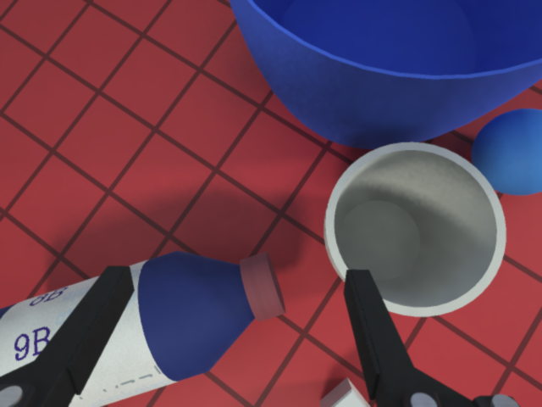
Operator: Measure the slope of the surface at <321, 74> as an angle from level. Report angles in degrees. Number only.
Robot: 89
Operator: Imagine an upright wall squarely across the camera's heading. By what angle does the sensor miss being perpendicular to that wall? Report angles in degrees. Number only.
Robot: 11
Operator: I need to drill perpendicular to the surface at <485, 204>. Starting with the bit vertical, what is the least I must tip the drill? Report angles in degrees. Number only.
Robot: 89
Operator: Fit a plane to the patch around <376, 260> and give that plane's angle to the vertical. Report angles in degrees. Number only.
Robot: 90
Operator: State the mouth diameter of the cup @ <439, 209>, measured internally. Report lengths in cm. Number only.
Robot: 6
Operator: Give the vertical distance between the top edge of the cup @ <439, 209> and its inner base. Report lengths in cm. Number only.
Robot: 6
